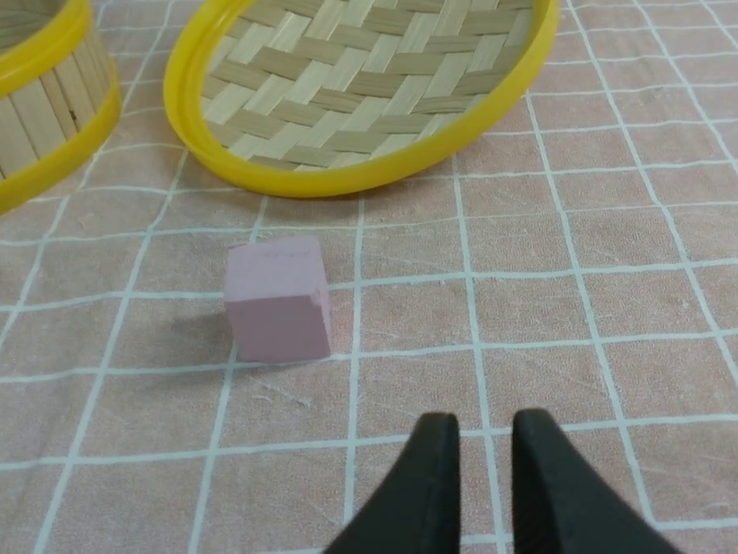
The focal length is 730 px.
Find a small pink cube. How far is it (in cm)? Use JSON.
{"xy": [275, 282], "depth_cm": 26.5}
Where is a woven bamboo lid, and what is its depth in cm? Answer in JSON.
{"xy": [358, 59], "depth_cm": 42.5}
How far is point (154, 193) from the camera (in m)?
0.36
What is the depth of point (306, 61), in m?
0.43
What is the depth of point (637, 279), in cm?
31.0
